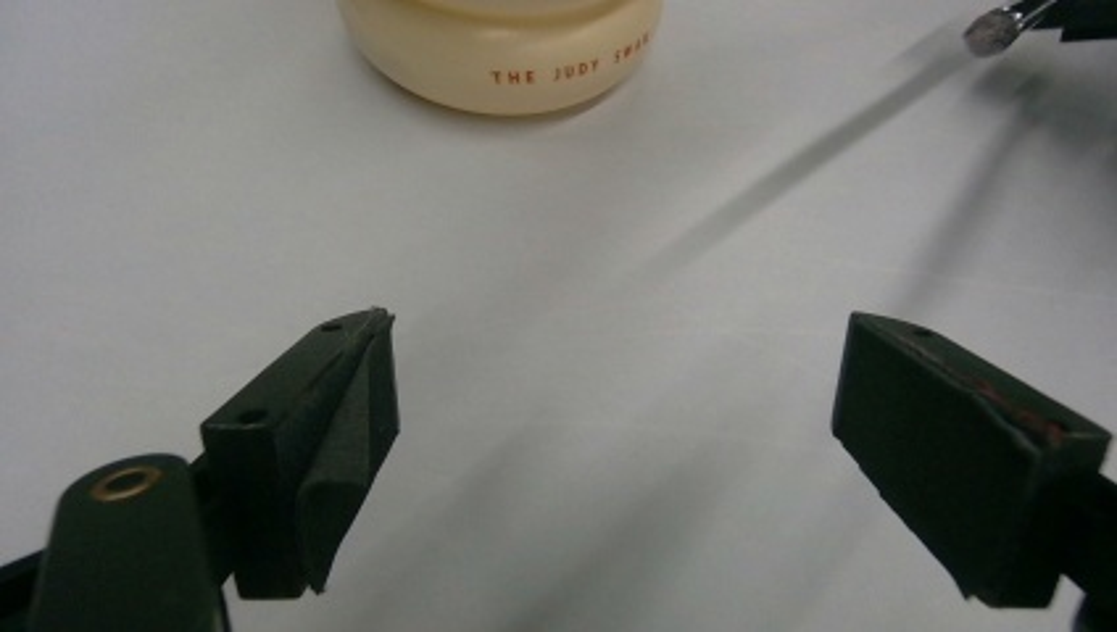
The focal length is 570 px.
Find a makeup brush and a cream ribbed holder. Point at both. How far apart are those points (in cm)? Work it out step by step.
Makeup brush: at (978, 35), depth ≈ 19.6 cm
Cream ribbed holder: at (507, 59), depth ≈ 15.4 cm
Gap in the image plane ≈ 16.1 cm
Depth gap = 19.6 - 15.4 = 4.2 cm
Straight-line distance = √(gap in the image plane² + depth gap²) = √(16.1² + 4.2²) = 16.6 cm
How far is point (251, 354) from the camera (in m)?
0.13
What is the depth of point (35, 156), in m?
0.15
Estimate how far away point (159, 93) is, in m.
0.17
